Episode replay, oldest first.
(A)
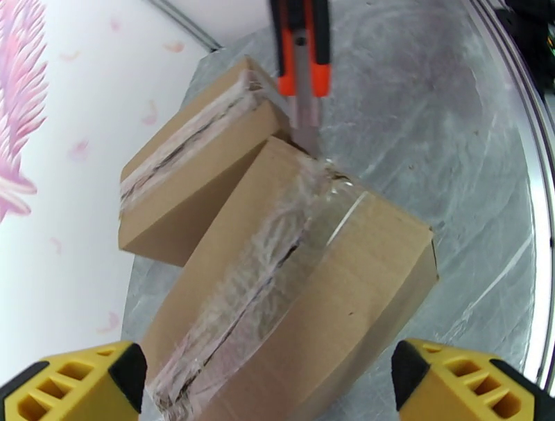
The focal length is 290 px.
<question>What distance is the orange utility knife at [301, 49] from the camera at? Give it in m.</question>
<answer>The camera is 0.143 meters from the orange utility knife at [301, 49].</answer>
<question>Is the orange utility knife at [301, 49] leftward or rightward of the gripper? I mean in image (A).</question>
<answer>I'm going with right.</answer>
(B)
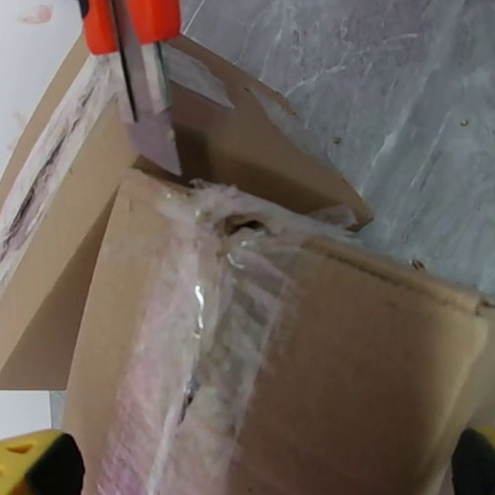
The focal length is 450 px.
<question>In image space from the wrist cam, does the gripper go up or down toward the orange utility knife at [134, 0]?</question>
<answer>Head up to aim at the orange utility knife at [134, 0].</answer>
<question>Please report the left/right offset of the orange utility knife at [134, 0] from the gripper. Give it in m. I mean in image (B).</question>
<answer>Looks like 0.036 meters left.</answer>
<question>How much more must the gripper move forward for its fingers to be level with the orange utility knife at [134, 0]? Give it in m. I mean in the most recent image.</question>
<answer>0.054 meters from the fingertips.</answer>
